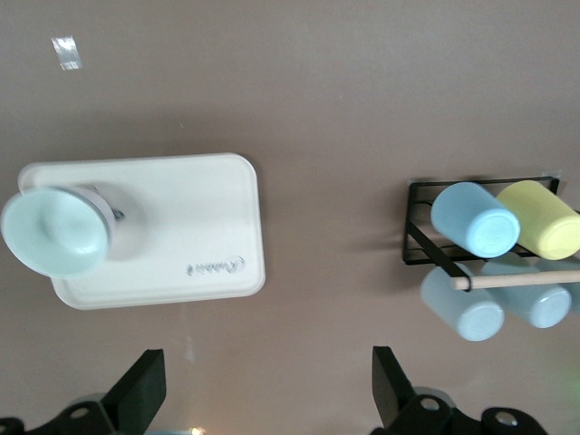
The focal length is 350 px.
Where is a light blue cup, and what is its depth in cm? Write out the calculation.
Pixel: (476, 220)
Endpoints: (440, 193), (510, 248)
Span in pixels = sqrt((510 - 440)^2 + (248 - 193)^2) = 89 px
True span: about 10.0 cm
Depth = focal length * true span / span in pixels = 350 * 10.0 / 89 = 39.3 cm
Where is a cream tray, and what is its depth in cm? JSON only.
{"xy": [182, 227], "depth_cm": 50.3}
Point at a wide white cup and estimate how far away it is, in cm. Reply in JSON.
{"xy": [54, 231], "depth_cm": 46.8}
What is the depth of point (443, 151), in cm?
50.0
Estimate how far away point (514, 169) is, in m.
0.52
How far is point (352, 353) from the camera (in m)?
0.62
